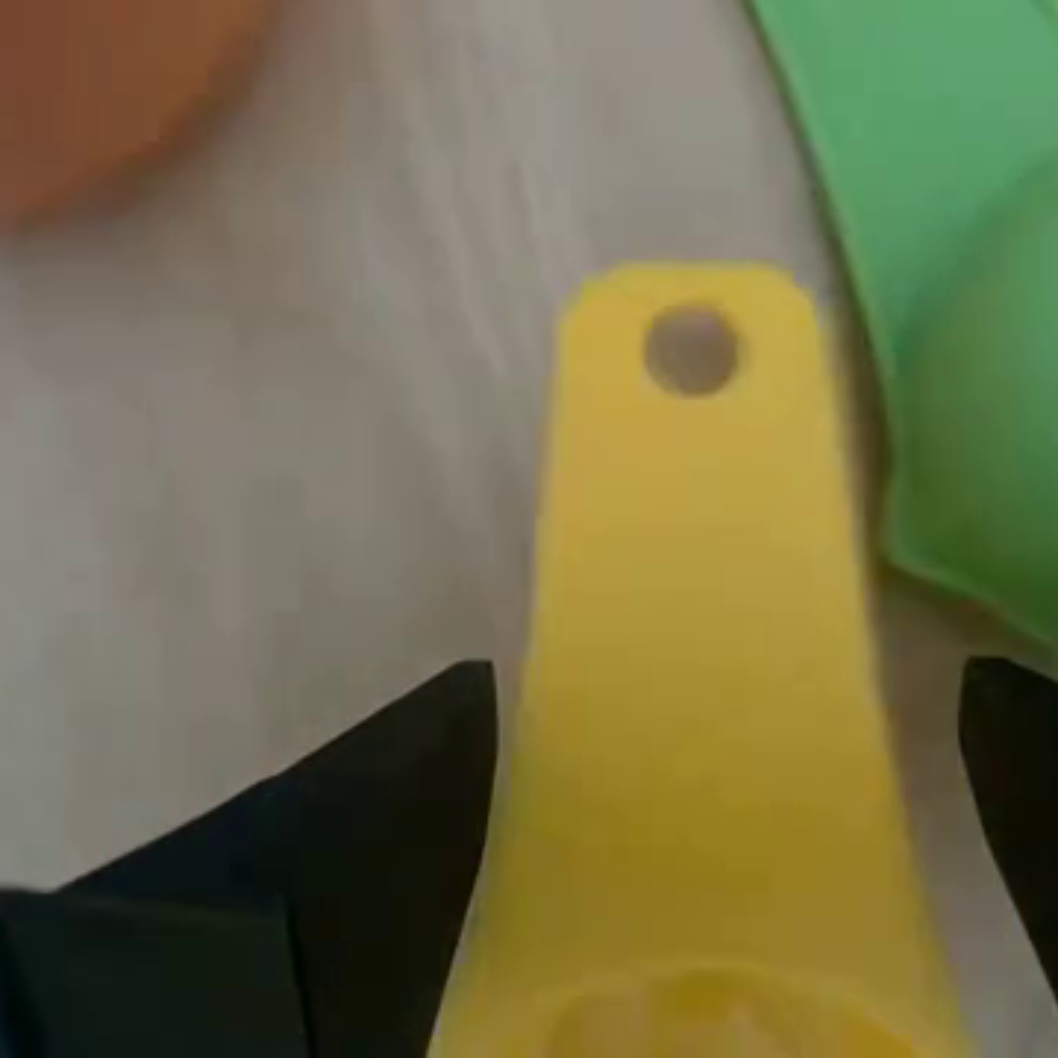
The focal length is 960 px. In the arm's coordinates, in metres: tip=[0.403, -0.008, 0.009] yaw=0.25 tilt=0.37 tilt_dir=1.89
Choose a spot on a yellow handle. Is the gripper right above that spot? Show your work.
Yellow handle: at (697, 924)
Where the gripper would land: (725, 697)
Offset right in the picture ~ -0.004 m
Offset up in the picture ~ -0.016 m
Picture right, in the arm's axes = (cos(yaw), sin(yaw)) = (cos(0.25), sin(0.25)) = (0.969, 0.247)
Picture up, in the arm's axes = (-sin(yaw), cos(yaw)) = (-0.247, 0.969)
Move = offset right * picture right + offset up * picture up = -0.004 * (0.969, 0.247) + (-0.016) * (-0.247, 0.969) = (0.000, -0.016) m
Goal = tip + move = (0.403, -0.008) + (0.000, -0.016) = (0.403, -0.024) m
Length of the move = sqrt(0.000**2 + (-0.016)**2) = 0.016 m
Lined up (within 0.02 m)? 0.016 < 0.02, so yes
